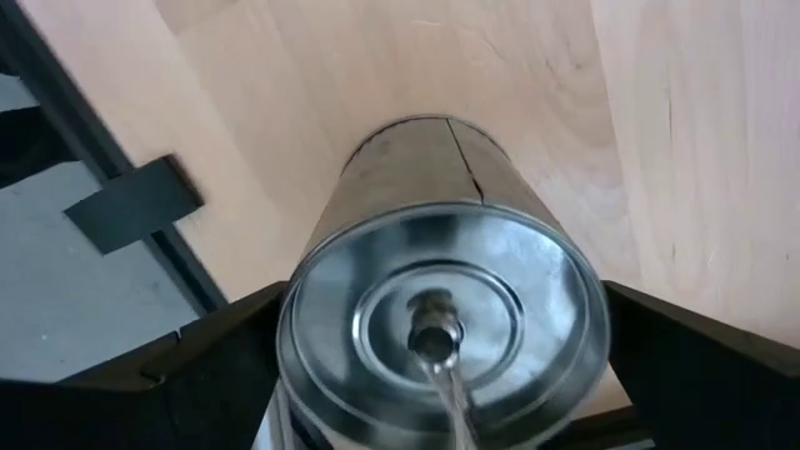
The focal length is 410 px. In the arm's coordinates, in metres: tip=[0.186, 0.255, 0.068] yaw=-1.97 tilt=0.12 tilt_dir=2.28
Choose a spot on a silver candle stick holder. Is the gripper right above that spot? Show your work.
Silver candle stick holder: at (436, 311)
Where the gripper would land: (442, 296)
Offset right in the image ≈ -0.002 m
Offset up in the image ≈ 0.011 m, after correcting for the viewing angle (in raw pixels, the point is below the landing spot)
Image right, in the arm's axes = (cos(yaw), sin(yaw)) = (cos(-1.97), sin(-1.97)) = (-0.389, -0.921)
Image up, in the arm's axes = (-sin(yaw), cos(yaw)) = (0.921, -0.389)
Move = offset right · image right + offset up · image up = -0.002 · (-0.389, -0.921) + 0.011 · (0.921, -0.389) = (0.011, -0.002) m
Goal = tip + move = (0.186, 0.255) + (0.011, -0.002) = (0.197, 0.253) m
Distance to move = √(0.011² + (-0.002)²) = 0.011 m
Lined up (within 0.02 m)? 0.011 < 0.02, so yes
